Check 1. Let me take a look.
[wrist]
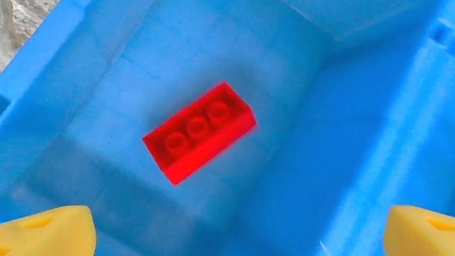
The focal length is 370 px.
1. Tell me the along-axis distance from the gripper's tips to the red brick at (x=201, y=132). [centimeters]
11.7 cm.
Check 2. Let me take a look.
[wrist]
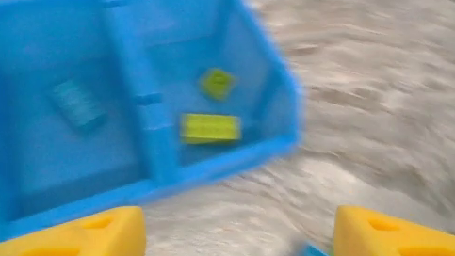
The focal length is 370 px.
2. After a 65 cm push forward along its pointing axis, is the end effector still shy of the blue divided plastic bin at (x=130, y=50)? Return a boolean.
False
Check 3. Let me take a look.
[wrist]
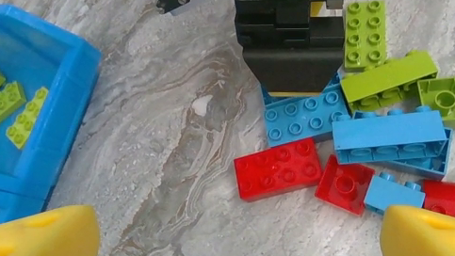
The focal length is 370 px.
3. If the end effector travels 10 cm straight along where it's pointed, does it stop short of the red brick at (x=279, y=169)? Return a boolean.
True
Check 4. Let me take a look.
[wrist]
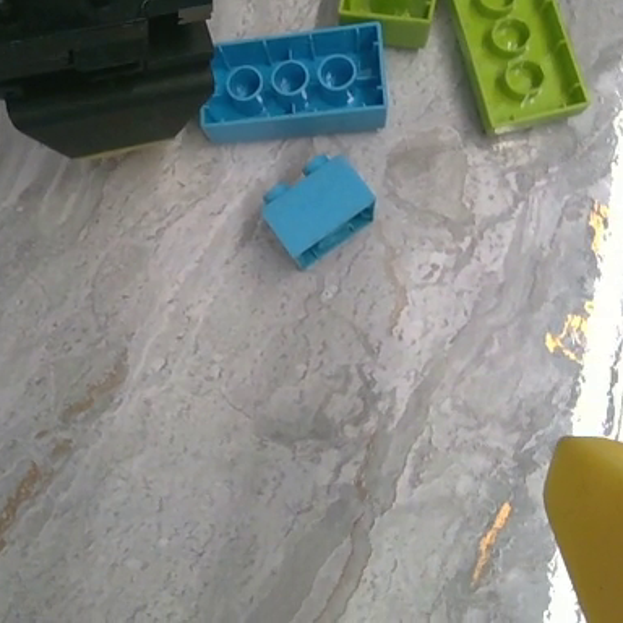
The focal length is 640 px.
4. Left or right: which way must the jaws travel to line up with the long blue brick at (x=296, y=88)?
Right.
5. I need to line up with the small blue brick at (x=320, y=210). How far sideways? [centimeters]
2.9 cm right.
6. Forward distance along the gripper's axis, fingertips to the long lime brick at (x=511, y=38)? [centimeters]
16.1 cm.
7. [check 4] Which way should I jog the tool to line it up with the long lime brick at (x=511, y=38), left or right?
Right.
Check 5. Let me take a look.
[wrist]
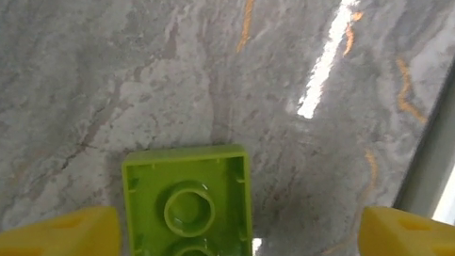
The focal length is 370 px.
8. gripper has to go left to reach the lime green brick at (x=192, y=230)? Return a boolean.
True
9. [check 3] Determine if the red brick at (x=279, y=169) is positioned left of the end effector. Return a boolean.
False
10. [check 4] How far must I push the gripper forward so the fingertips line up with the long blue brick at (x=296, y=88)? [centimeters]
15.9 cm.
